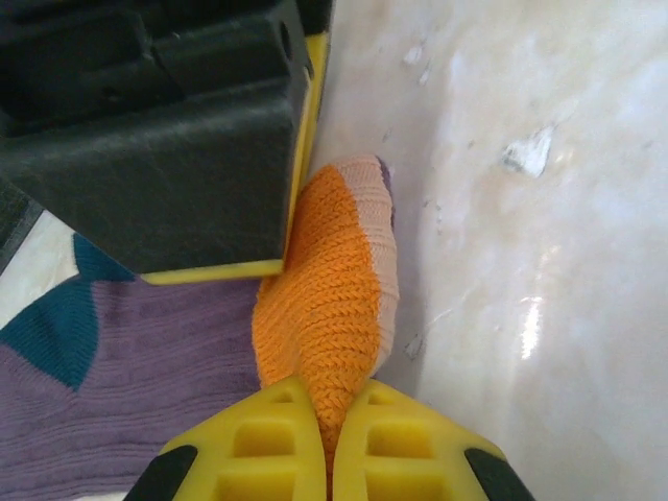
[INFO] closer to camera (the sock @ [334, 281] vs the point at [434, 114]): The sock @ [334, 281]
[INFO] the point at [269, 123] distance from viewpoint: 2.4 in
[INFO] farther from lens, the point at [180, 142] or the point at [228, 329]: The point at [228, 329]
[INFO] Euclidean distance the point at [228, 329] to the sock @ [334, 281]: 2.6 in
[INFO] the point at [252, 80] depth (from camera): 2.4 in
